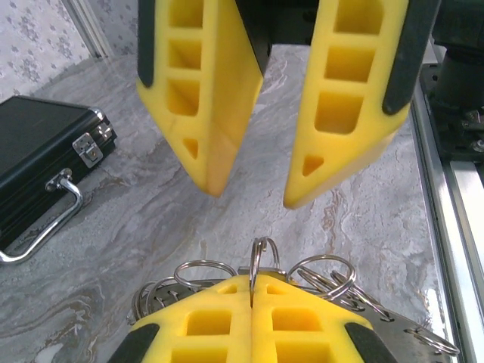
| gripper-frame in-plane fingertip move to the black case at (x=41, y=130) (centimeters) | left by 26 / down by 3 |
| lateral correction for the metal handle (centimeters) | left by 22 |
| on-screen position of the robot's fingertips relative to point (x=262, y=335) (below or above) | above |
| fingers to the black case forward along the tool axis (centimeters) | 29 |
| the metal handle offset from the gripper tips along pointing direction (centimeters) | 24 |
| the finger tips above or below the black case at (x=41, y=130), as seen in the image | below |
